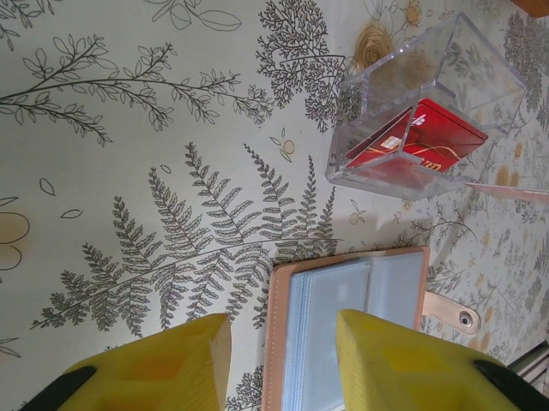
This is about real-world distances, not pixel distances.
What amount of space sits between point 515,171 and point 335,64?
33.0 centimetres

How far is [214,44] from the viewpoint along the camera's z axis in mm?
147

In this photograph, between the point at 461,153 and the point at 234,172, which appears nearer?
the point at 234,172

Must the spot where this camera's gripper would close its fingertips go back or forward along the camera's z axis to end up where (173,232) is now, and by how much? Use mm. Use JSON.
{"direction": "forward", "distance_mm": 53}

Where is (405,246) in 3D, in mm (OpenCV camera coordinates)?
(103, 32, 267)

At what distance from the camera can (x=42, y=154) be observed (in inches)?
4.49

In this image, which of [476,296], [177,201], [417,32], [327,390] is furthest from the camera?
[476,296]

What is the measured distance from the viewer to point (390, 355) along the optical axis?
7.0 cm

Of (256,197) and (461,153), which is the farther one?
(461,153)

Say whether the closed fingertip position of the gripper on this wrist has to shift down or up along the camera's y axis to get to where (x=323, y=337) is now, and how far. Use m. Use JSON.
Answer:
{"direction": "down", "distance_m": 0.045}

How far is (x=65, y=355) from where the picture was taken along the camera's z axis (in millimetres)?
127

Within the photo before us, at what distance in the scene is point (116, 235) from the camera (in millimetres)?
133

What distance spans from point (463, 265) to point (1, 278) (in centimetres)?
36.9

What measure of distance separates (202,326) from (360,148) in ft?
0.473

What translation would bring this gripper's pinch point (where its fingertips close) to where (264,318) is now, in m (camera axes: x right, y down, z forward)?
(-0.009, 0.028, 0.092)

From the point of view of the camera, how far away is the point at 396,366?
71 millimetres

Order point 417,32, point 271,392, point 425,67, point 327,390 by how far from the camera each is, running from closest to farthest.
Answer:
point 425,67, point 271,392, point 327,390, point 417,32

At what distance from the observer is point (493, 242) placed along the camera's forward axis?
0.387 meters

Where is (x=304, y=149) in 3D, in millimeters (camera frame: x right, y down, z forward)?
(15, -32, 187)

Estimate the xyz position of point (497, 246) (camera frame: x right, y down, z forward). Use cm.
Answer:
(26.2, 4.8, 39.5)

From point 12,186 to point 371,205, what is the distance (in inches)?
7.70

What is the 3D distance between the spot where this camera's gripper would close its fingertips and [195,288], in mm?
75

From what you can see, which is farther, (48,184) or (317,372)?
(317,372)

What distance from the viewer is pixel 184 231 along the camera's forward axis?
0.150 metres

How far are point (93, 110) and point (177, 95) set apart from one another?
0.033 meters

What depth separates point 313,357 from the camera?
7.82 inches

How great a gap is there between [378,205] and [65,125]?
192mm
